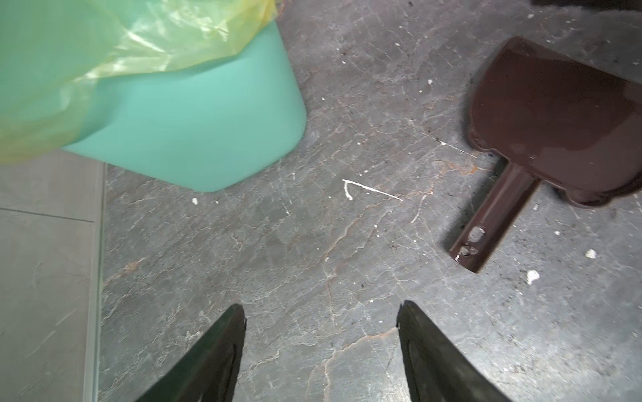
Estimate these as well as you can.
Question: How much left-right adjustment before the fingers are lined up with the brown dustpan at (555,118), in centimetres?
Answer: Estimate: 24.7 centimetres to the right.

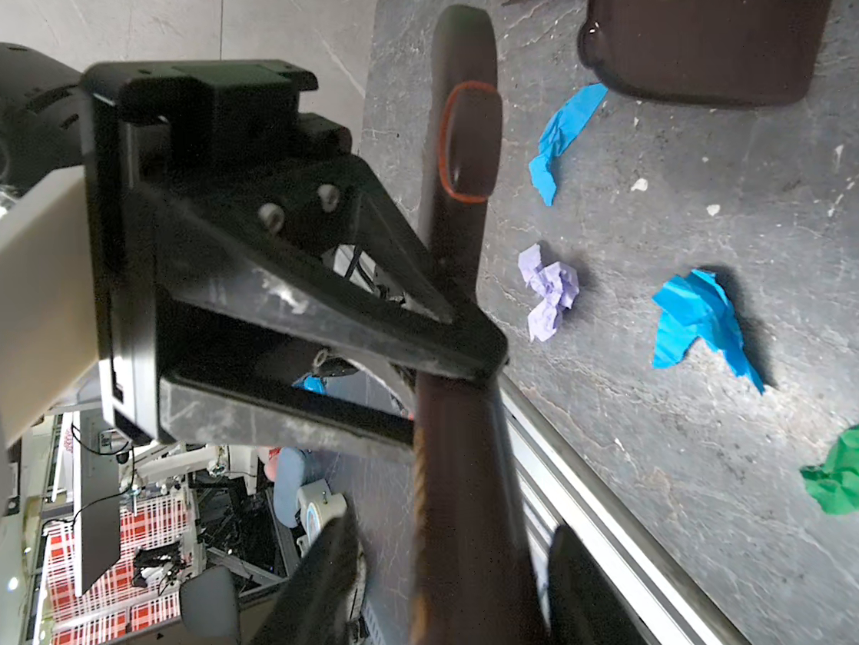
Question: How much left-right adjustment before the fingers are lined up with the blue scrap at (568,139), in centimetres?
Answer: Estimate: 9.3 centimetres to the right.

